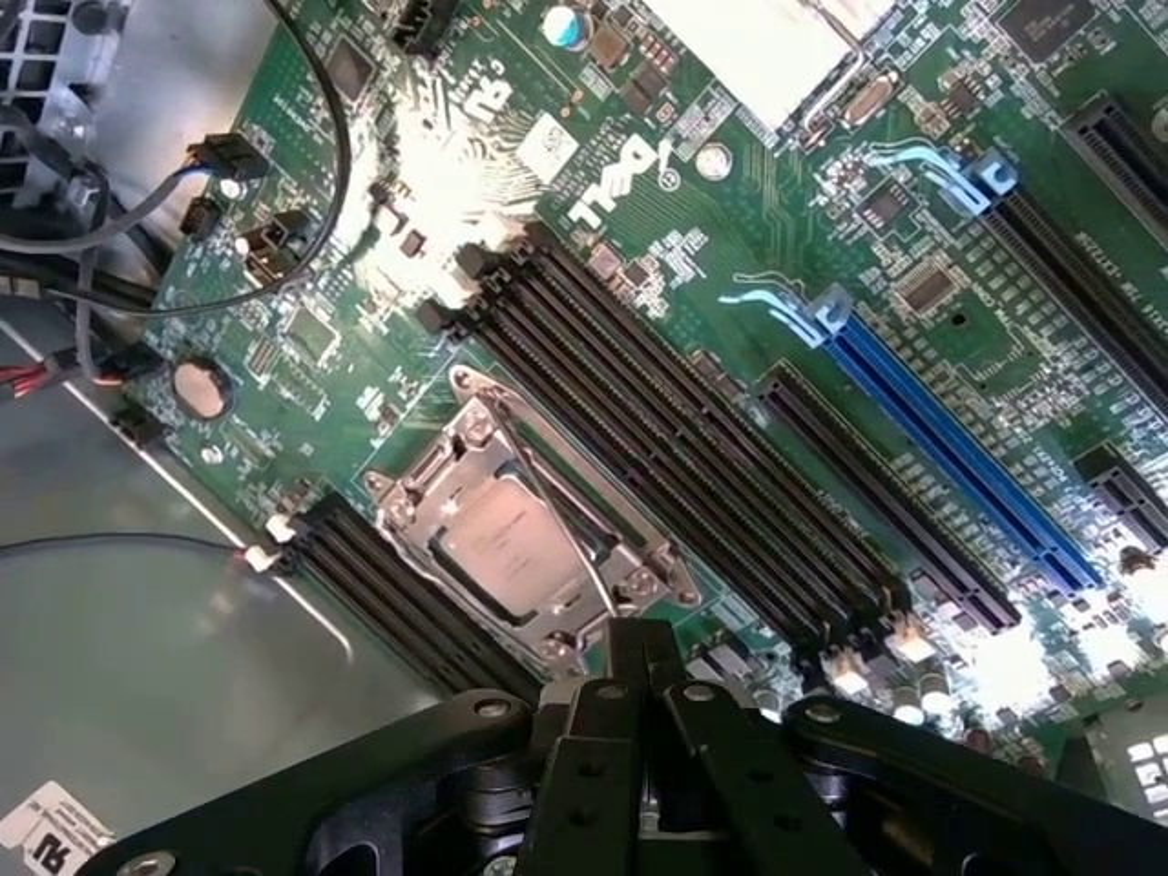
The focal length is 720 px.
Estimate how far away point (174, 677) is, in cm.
23.2
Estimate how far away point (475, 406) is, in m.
0.214
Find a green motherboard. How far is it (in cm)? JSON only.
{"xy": [365, 365], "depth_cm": 22.7}
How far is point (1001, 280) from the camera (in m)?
0.160
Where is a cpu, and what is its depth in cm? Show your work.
Position in the image: (506, 548)
Opposite edges: (467, 500), (557, 590)
Apparent size = sqrt((557 - 467)^2 + (590 - 500)^2) = 127 px
Real size: about 4.1 cm
Depth = focal length * real size / apparent size = 720 * 4.1 / 127 = 23.2 cm
